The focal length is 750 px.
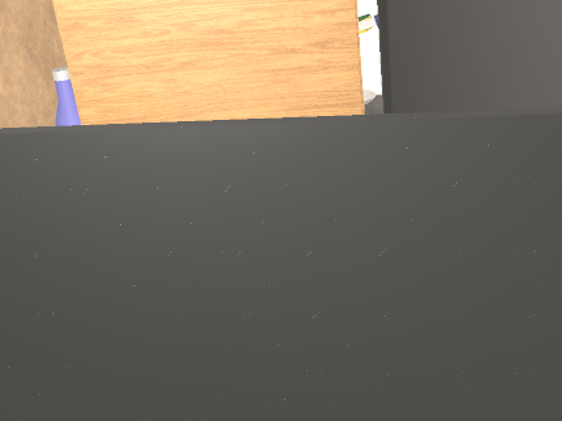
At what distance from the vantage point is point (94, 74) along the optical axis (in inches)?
45.37

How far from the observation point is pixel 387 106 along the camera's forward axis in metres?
1.302

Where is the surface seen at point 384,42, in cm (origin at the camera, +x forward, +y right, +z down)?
(125.7, 17.5, -28.6)

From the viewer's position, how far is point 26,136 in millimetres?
849

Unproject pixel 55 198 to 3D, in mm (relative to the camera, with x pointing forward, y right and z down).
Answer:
(878, -258, -14)

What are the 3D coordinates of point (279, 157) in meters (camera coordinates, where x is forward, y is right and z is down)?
(0.802, -0.001, -0.057)

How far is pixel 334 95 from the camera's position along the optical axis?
1161 mm

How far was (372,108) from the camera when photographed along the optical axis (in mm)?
1706

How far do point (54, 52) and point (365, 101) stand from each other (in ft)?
2.222

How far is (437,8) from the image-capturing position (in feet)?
3.451

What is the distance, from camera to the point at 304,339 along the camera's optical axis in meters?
0.900

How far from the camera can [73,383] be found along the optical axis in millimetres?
998

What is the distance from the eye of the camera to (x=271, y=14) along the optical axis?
1.110 metres
